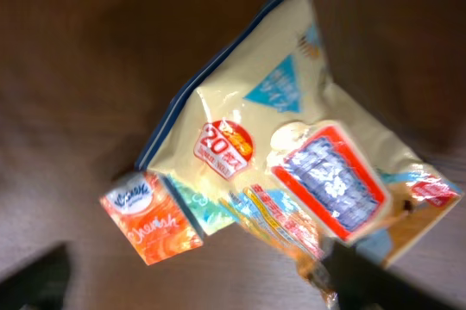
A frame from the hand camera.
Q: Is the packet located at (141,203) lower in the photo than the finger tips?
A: No.
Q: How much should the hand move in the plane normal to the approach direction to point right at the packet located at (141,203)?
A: It's 4.4 cm left and 5.0 cm down in the gripper's frame.
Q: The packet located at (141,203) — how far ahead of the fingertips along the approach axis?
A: Still 9.9 cm.
